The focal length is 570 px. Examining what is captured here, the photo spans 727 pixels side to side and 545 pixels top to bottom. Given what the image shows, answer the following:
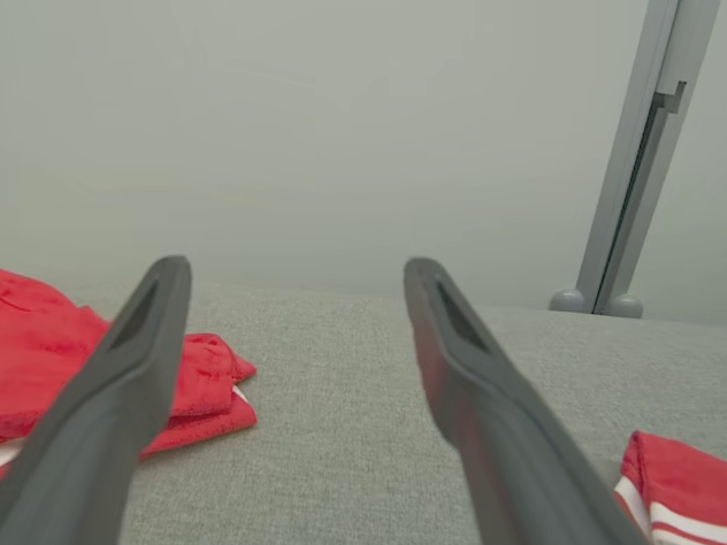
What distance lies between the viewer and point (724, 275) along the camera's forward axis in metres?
0.716

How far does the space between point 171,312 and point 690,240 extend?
742 mm

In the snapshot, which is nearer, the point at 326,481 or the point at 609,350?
the point at 326,481

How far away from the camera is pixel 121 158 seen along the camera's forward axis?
2.241 ft

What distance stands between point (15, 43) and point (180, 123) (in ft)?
0.724

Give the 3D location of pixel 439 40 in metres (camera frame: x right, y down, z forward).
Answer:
(0.083, -0.252, 0.605)

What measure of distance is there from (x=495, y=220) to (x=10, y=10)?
632mm

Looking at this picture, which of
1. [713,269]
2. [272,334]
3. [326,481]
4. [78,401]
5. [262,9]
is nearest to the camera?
[78,401]

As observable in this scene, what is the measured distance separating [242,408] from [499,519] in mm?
233

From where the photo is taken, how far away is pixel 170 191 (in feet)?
2.299

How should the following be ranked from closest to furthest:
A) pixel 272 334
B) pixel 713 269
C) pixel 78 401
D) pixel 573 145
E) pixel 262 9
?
1. pixel 78 401
2. pixel 272 334
3. pixel 262 9
4. pixel 573 145
5. pixel 713 269

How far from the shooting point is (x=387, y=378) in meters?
0.335

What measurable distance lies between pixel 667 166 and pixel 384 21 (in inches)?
14.19

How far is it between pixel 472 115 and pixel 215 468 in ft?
1.654

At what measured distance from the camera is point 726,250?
27.58 inches

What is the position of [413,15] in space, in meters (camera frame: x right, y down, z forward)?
(0.054, -0.276, 0.594)

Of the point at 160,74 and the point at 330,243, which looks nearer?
the point at 160,74

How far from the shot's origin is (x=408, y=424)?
0.984 ft

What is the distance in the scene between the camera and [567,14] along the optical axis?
589 millimetres

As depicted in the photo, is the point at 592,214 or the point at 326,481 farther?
the point at 592,214

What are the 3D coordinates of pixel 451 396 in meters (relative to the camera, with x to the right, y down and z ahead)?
(0.012, 0.017, 0.081)

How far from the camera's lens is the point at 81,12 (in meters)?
0.604

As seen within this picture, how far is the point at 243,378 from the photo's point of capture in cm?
32.2
